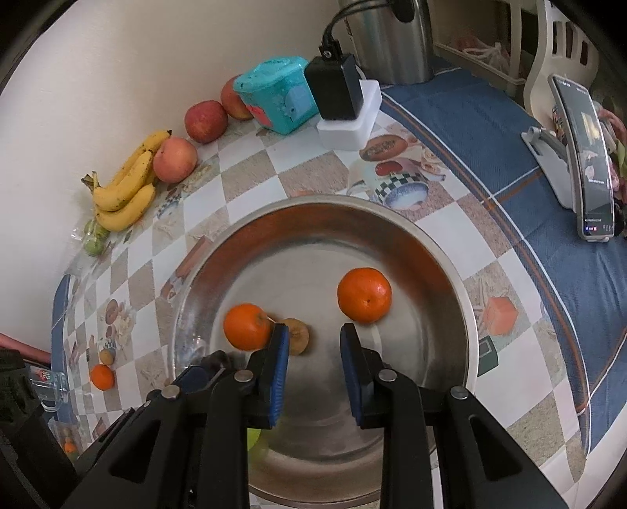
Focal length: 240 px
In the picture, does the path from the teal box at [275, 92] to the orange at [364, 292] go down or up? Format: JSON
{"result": "down"}
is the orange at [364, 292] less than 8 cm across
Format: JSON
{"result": true}
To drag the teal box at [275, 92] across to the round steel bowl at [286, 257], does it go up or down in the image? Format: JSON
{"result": "down"}
